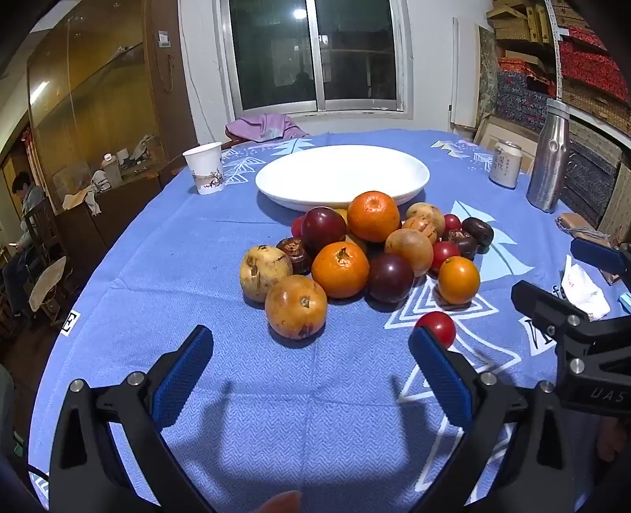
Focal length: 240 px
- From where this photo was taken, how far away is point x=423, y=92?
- In this image, the depth of point x=423, y=92 is roughly 1.160 metres.
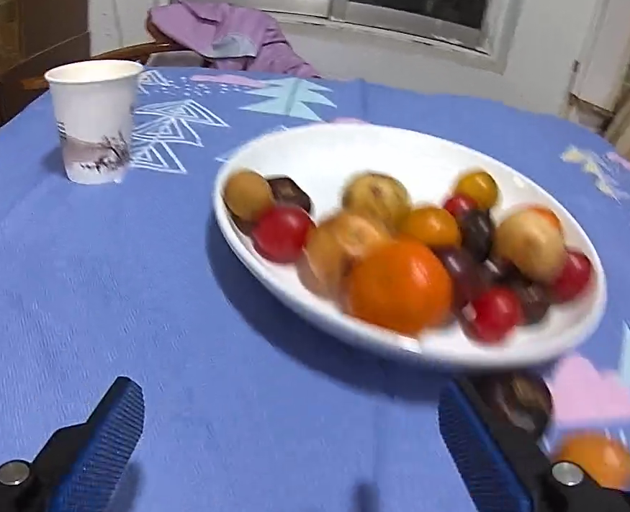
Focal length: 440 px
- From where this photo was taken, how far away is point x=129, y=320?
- In this image, the depth of point x=129, y=320 is roughly 0.205 metres.
